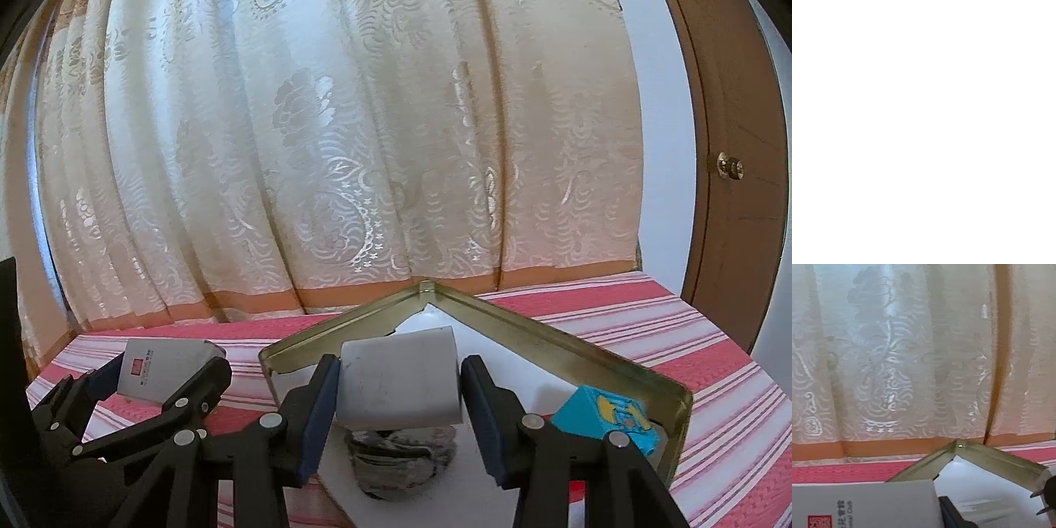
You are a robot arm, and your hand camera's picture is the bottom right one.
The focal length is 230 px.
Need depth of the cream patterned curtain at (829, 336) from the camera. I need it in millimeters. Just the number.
301
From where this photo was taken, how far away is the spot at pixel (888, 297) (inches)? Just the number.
11.6
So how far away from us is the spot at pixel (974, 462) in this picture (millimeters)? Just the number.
335
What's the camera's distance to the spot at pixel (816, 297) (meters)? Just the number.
0.265
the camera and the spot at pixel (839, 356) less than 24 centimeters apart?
no
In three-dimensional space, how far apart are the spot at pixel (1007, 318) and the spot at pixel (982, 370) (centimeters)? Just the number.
10.7
